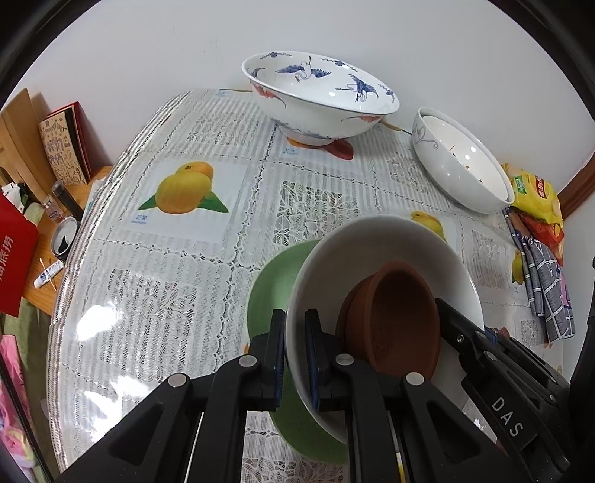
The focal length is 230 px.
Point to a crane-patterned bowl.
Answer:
(320, 100)

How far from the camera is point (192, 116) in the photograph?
23.9 centimetres

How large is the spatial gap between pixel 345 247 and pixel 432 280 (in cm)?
6.8

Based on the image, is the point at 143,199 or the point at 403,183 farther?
the point at 403,183

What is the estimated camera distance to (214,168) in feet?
0.68

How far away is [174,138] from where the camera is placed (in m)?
0.22

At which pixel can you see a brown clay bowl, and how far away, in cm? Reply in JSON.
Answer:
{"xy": [394, 316], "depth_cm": 12.4}

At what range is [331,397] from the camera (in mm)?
64

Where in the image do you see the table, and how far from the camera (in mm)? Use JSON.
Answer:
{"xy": [186, 279], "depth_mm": 159}

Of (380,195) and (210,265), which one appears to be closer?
(210,265)

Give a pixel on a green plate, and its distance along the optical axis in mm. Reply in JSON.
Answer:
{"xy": [275, 282], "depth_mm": 131}

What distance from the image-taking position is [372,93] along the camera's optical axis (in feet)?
0.75

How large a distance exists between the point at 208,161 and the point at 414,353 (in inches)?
9.53

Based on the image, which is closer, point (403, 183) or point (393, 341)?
point (393, 341)

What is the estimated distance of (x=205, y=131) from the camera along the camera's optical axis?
0.751ft

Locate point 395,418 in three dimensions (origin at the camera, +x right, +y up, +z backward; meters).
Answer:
(0.036, -0.056, -0.060)

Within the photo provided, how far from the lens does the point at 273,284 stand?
13.0 cm

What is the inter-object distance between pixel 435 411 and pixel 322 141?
0.869 ft

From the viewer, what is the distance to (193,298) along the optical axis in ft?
0.51

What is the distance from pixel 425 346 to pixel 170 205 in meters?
0.22

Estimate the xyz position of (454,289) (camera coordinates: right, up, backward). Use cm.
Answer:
(10.3, -1.9, -12.0)

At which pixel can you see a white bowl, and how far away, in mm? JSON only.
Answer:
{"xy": [391, 245], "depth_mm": 130}
